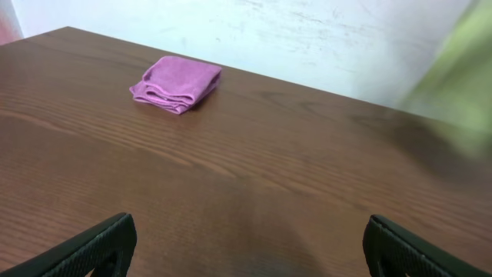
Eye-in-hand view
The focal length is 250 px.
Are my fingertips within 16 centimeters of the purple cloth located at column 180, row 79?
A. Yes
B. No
B
